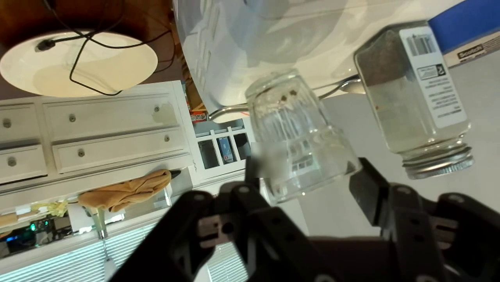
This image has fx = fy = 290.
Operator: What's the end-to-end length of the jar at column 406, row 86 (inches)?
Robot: 4.1
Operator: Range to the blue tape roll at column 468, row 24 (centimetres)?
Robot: 19.2
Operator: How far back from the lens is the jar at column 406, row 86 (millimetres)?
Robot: 190
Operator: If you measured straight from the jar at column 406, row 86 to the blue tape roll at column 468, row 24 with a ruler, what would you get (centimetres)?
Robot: 6.0
